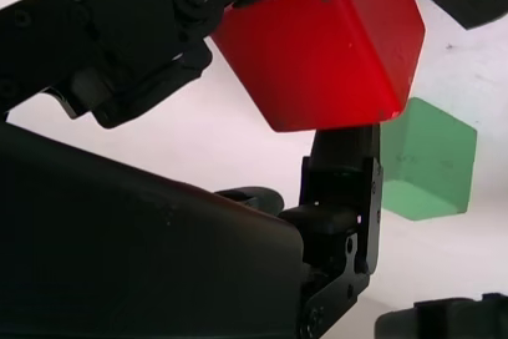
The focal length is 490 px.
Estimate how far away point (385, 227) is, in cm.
47.0
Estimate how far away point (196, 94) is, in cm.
34.1
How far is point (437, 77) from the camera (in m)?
0.243
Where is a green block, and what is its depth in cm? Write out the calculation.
Pixel: (426, 145)
Edges: (428, 104), (428, 218)
Apparent size = 218 - 104 = 114 px
True size ≈ 6.4 cm
Distance from the camera = focal length · true size / apparent size = 490 · 6.4 / 114 = 27.5 cm
